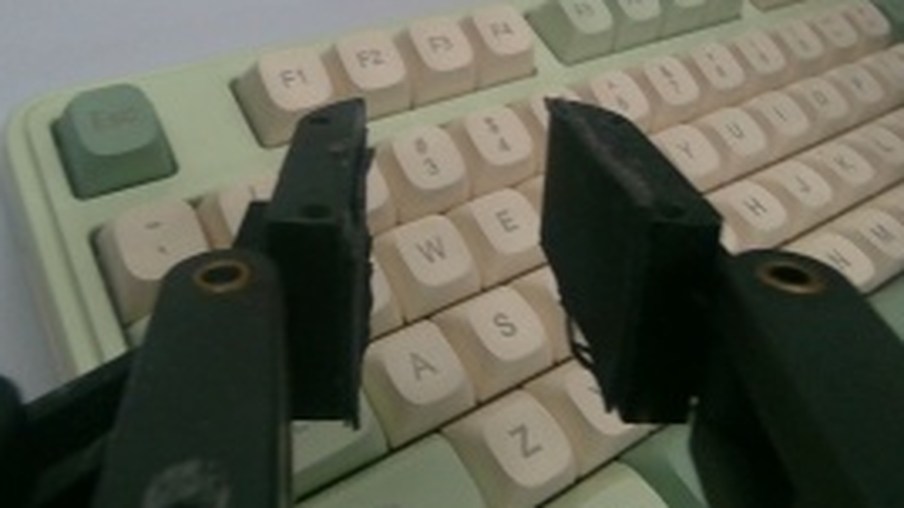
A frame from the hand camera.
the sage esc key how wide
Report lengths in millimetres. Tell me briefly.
Probably around 20 millimetres.
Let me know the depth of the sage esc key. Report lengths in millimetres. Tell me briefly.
It's about 133 millimetres away.
